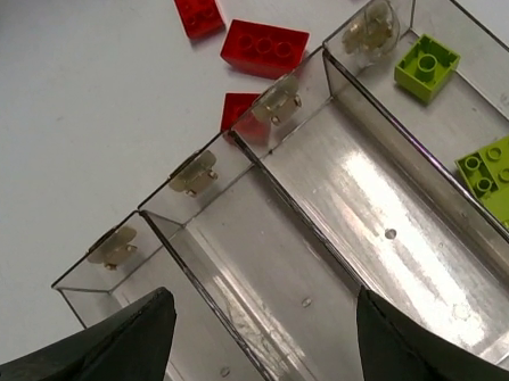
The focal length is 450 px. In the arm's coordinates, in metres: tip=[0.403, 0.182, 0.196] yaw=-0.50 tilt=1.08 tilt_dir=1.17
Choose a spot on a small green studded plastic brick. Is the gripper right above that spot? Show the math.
Small green studded plastic brick: at (426, 67)
Going straight down, the gripper lands at: (320, 318)
Offset right in the image ≈ 0.080 m
Offset up in the image ≈ 0.178 m
Image right, in the arm's axes = (cos(yaw), sin(yaw)) = (cos(-0.50), sin(-0.50)) = (0.878, -0.479)
Image up, in the arm's axes = (-sin(yaw), cos(yaw)) = (0.479, 0.878)
Move = offset right * image right + offset up * image up = 0.080 * (0.878, -0.479) + 0.178 * (0.479, 0.878) = (0.156, 0.118) m
New position = tip + move = (0.403, 0.182) + (0.156, 0.118) = (0.559, 0.300) m
Distance to move = sqrt(0.156^2 + 0.118^2) = 0.196 m
Lined up (within 0.02 m)? 0.196 >= 0.02, so no
